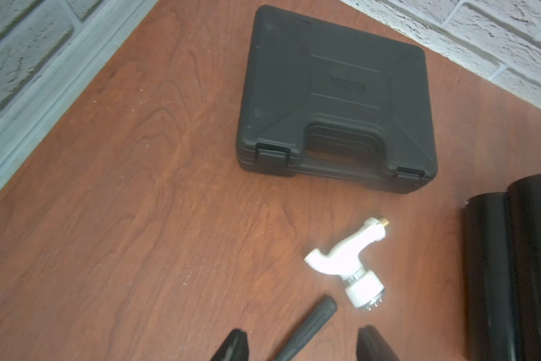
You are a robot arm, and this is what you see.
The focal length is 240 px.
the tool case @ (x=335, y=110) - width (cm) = 23
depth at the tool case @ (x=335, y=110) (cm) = 27
